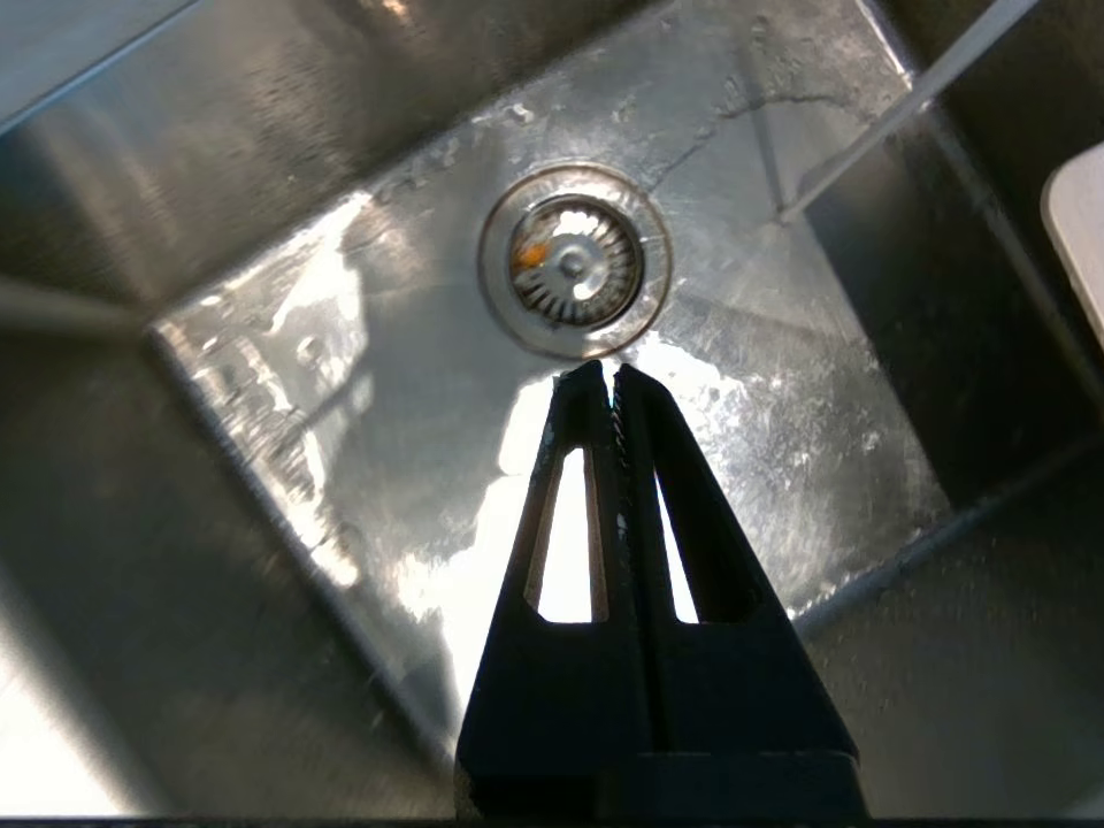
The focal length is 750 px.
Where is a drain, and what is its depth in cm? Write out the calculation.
Location: (573, 248)
Edge pixels: (532, 176), (618, 347)
Apparent span = √((618 − 532)² + (347 − 176)²) = 191 px
True span ≈ 11.5 cm
Depth = focal length × true span / apparent span = 750 × 11.5 / 191 = 45.2 cm
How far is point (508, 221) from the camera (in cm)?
44.9
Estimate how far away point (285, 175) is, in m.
0.38
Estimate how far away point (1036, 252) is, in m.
0.46
